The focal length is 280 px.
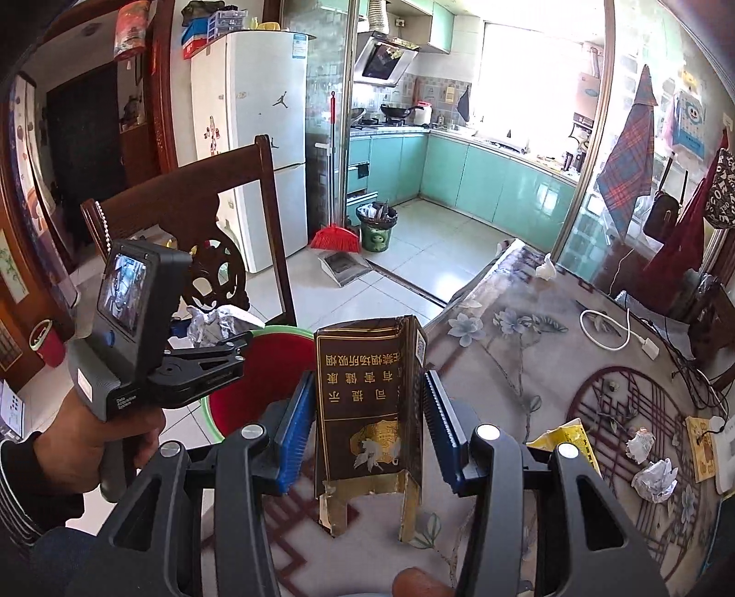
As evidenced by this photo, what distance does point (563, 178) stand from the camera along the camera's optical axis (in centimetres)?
174.9

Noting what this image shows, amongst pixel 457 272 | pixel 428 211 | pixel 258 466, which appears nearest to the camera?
pixel 258 466

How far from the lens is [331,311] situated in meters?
1.485

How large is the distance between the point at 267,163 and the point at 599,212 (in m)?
1.137

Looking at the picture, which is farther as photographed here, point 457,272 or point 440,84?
point 440,84

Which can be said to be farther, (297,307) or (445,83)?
(445,83)

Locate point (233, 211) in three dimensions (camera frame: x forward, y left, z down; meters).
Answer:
(1.406, 0.765, -0.554)

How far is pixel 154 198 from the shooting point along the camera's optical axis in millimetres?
373

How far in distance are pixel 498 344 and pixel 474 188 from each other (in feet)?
8.067

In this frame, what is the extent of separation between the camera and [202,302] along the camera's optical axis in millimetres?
537

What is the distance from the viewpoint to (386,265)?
1827mm

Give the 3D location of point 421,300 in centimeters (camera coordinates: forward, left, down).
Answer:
(159.2, -29.8, -5.1)

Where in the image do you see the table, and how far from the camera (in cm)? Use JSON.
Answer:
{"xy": [528, 348], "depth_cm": 37.7}

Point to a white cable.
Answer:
[616, 331]

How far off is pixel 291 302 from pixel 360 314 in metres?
0.763

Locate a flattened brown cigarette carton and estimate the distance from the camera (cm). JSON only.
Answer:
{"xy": [367, 404], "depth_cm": 10.5}

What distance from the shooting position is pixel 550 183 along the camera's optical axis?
1.859 metres

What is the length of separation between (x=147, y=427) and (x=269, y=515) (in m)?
0.145

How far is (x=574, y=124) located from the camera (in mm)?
1661

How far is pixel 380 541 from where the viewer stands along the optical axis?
192mm
